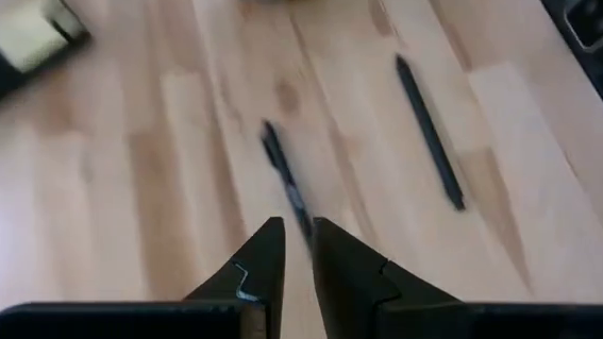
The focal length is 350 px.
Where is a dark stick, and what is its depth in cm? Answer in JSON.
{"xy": [453, 189], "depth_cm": 26.9}
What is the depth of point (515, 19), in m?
0.312
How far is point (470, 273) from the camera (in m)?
0.255
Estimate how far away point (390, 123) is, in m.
0.294
